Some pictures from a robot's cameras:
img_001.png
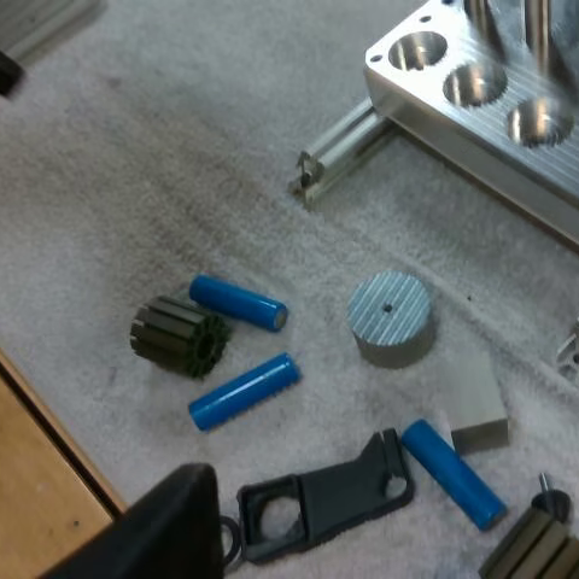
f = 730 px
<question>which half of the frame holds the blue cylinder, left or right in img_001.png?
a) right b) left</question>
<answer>a) right</answer>
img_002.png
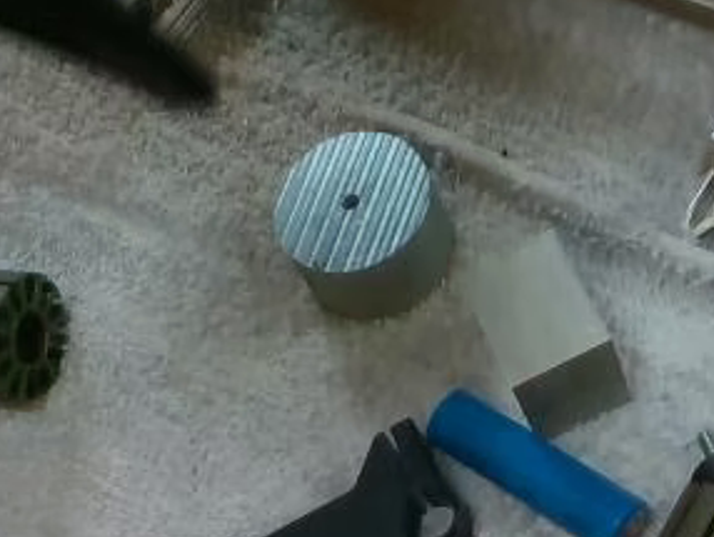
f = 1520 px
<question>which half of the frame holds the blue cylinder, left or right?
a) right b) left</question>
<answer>a) right</answer>
